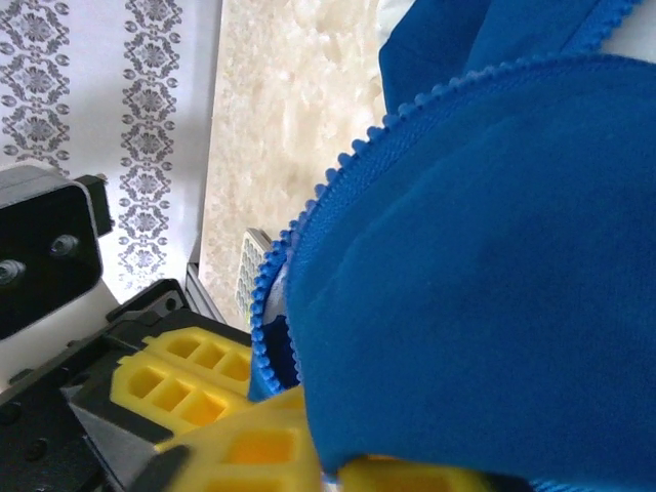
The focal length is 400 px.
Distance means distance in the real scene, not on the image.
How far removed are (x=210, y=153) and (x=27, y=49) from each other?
0.814 feet

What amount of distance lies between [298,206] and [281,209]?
34mm

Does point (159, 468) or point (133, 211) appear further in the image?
point (133, 211)

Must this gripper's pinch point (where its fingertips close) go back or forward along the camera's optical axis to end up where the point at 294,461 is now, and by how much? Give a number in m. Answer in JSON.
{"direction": "back", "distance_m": 0.033}

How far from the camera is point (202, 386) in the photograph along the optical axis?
0.420 ft

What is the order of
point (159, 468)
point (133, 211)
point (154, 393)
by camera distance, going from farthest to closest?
point (133, 211) → point (154, 393) → point (159, 468)

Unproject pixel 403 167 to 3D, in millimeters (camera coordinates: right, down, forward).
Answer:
(14, -16, 78)

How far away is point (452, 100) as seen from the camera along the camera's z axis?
79 millimetres

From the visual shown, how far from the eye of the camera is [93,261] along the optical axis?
0.149 metres

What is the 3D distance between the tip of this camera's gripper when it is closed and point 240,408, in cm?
4.0

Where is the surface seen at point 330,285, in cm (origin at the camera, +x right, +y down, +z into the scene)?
(0.0, 0.6, 7.3)

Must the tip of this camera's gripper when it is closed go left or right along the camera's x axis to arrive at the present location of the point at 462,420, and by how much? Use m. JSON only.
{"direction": "right", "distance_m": 0.018}

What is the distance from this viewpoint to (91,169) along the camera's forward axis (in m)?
0.567

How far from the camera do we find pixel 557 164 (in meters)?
0.066

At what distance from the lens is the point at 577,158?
66 mm

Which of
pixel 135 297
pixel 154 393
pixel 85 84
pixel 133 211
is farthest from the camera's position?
pixel 133 211

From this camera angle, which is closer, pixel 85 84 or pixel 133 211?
pixel 85 84

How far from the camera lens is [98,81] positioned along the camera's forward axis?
1.772 ft

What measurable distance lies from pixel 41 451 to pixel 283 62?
0.323m

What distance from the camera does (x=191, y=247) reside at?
0.670 meters

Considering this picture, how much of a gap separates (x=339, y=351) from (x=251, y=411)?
24mm

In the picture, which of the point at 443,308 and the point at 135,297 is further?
the point at 135,297

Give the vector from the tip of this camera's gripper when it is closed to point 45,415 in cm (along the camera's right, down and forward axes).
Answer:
(-9.1, 1.8, 3.5)

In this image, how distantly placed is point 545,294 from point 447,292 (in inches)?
0.58

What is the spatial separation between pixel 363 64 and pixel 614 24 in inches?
5.79

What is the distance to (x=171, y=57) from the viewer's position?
0.572 metres

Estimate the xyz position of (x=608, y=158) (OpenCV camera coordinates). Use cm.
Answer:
(4.6, -1.5, 6.5)
